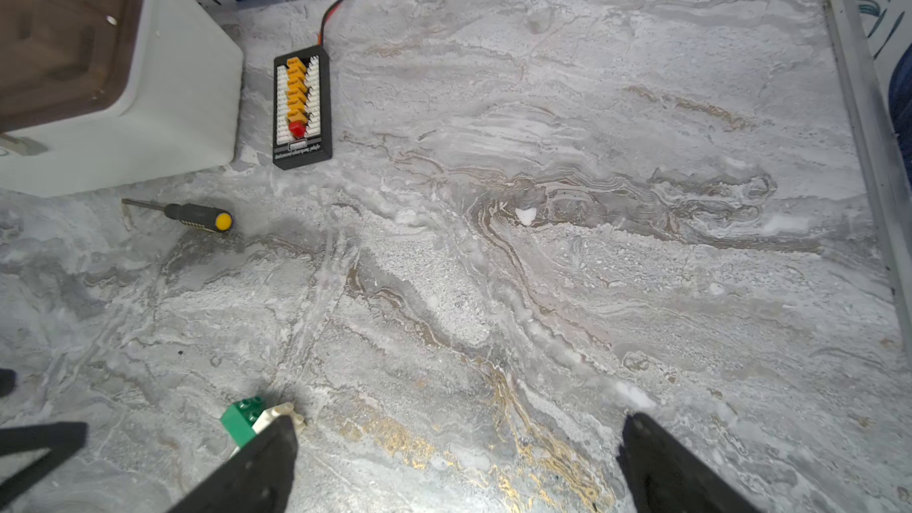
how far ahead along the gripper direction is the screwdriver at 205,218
29.0 cm.
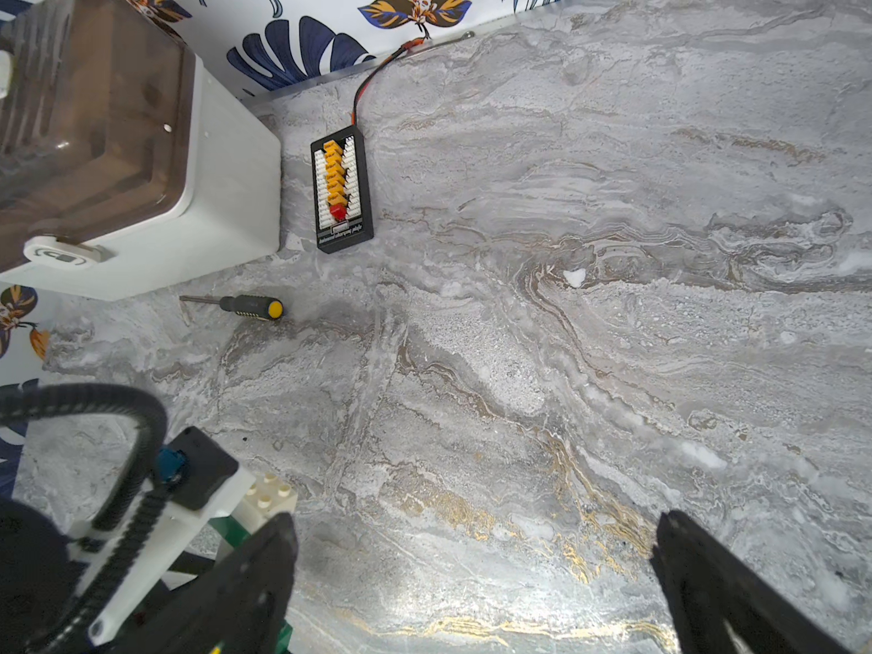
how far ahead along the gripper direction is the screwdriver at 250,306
33.5 cm.
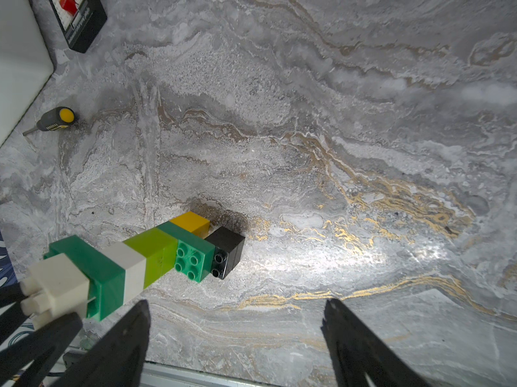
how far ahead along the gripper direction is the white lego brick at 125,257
7.3 cm.
